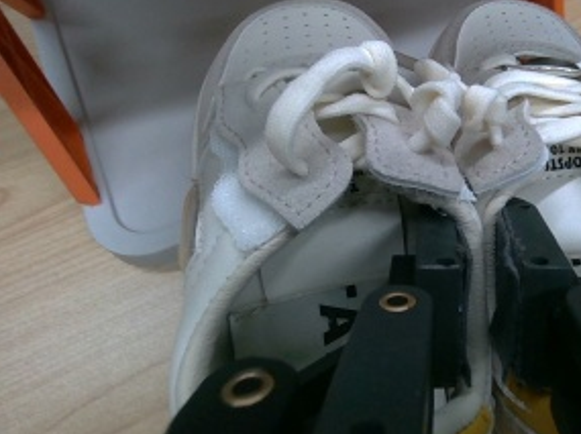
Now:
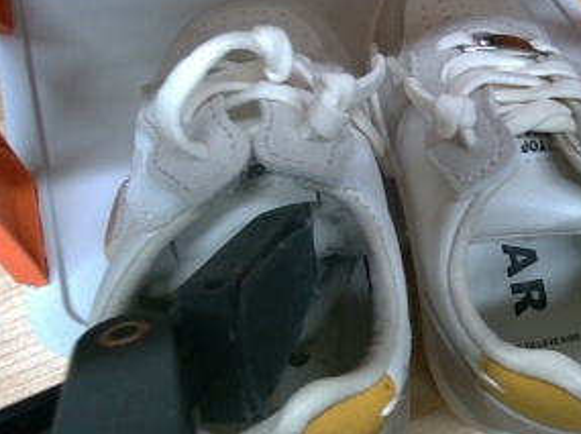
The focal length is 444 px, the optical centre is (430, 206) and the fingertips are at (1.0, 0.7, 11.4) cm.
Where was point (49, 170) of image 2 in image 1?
[89, 122]
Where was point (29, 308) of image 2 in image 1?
[88, 223]
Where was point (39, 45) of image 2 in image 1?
[68, 28]
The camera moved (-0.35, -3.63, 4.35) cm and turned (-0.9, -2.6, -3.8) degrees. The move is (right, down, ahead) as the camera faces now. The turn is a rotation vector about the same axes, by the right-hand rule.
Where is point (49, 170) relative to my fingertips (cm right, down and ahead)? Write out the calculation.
Match in image 1: (89, 122)
Lens distortion: small
With the camera's turn undone = (89, 122) rotated by (0.9, 2.6, 3.8) degrees = (125, 96)
Shift in x = 125 − 49 = 76 px
Pixels from centre = 125 − 430 = -305 px
Depth = (focal length × move right − pixels from centre × move ahead) ÷ shift = (444 × (-0.35) − (-305) × 4.35) ÷ 76 = (-155.4 − (-1326.75)) ÷ 76 = 1171.35 ÷ 76 = 15.4 cm
Right of the camera = (x − centre x) × depth ÷ focal length = (49 − 430) × 15.4 ÷ 444 = -13.2 cm
Down from the camera = (y − centre y) × depth ÷ focal length = (170 − 206) × 15.4 ÷ 444 = -1.2 cm
Offset = (right, down, depth) − fingertips = (-13.2, -1.2, 15.4) − (1.0, 0.7, 11.4) = (-14.2, -1.9, 4.0) cm
Between the fingers? no
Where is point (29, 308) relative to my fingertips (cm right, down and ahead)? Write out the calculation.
Match in image 1: (88, 223)
Lens distortion: small
With the camera's turn undone = (88, 223) rotated by (0.9, 2.6, 3.8) degrees = (119, 194)
Shift in y = 194 − 308 = -114 px
Pixels from centre = 194 − 206 = -12 px
Depth = (focal length × move down − pixels from centre × move ahead) ÷ shift = (444 × (-3.63) − (-12) × 4.35) ÷ (-114) = (-1611.72 − (-52.2)) ÷ (-114) = -1559.52 ÷ (-114) = 13.7 cm
Right of the camera = (x − centre x) × depth ÷ focal length = (29 − 430) × 13.7 ÷ 444 = -12.4 cm
Down from the camera = (y − centre y) × depth ÷ focal length = (308 − 206) × 13.7 ÷ 444 = 3.1 cm
Offset = (right, down, depth) − fingertips = (-12.4, 3.1, 13.7) − (1.0, 0.7, 11.4) = (-13.4, 2.4, 2.3) cm
Between the fingers? no
